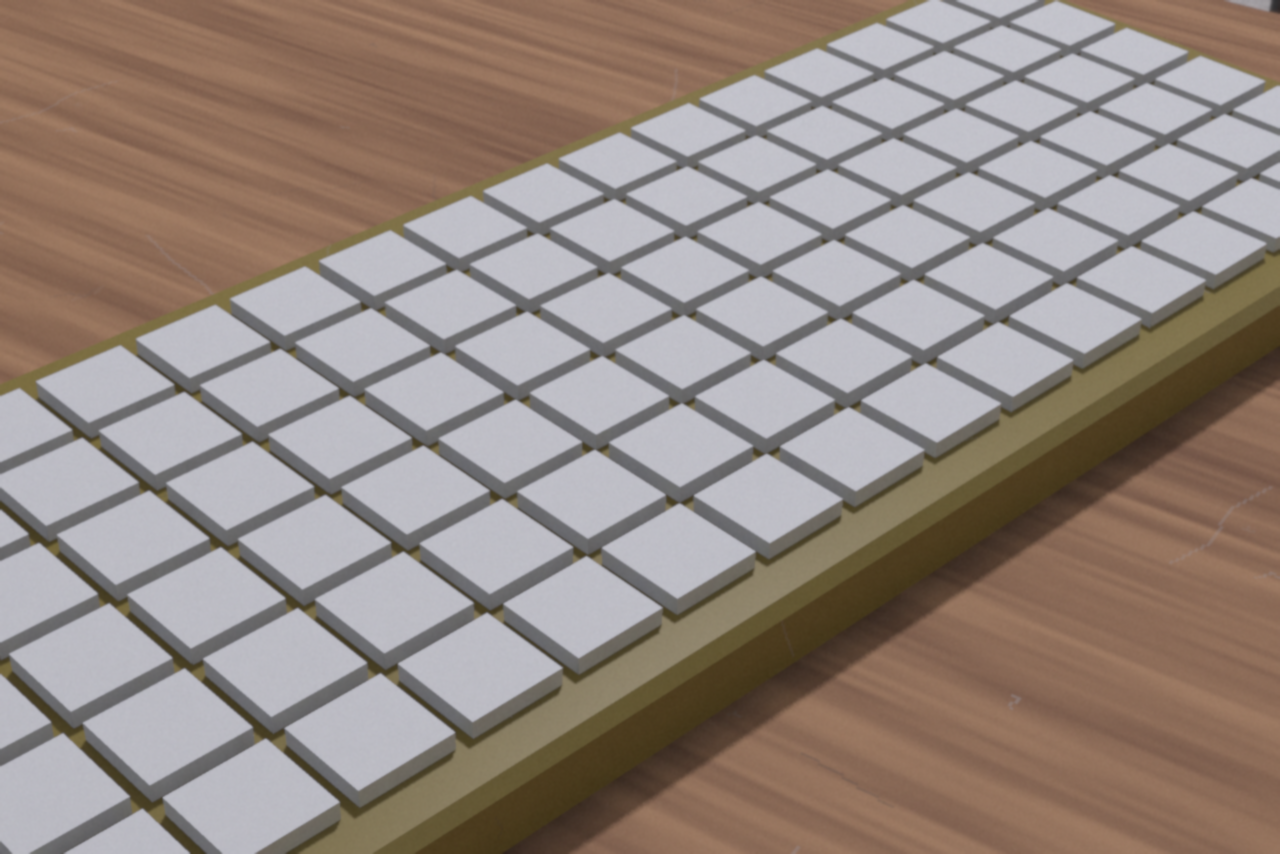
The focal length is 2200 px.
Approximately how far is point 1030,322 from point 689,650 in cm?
10.2

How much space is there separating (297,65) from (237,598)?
0.691ft

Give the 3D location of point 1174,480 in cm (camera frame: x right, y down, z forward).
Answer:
(8.9, 0.9, 36.7)

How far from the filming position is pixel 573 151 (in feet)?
1.416

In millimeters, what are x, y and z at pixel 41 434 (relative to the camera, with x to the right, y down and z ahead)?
(-94, 1, 346)

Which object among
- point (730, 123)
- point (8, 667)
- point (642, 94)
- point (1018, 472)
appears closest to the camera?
point (8, 667)

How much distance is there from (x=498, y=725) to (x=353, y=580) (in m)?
0.035

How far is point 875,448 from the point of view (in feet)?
1.130

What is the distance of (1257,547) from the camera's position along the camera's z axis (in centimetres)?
35.2

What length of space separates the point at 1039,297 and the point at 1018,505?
1.97 inches

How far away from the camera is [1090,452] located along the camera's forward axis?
1.192ft

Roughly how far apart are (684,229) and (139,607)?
0.444 ft

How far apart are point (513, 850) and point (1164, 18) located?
0.305 metres

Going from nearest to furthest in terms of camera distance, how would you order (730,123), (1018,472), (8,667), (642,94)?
1. (8,667)
2. (1018,472)
3. (730,123)
4. (642,94)

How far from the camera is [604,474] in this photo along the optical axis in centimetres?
33.8

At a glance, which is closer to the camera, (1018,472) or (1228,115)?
(1018,472)

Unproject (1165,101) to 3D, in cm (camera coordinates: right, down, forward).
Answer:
(10.6, -6.6, 44.5)

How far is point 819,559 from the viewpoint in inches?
12.84

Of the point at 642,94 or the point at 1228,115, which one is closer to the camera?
the point at 1228,115

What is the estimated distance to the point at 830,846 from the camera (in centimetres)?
29.7

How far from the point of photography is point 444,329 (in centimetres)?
37.2

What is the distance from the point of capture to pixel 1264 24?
0.517 meters

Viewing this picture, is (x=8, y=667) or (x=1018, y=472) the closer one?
(x=8, y=667)
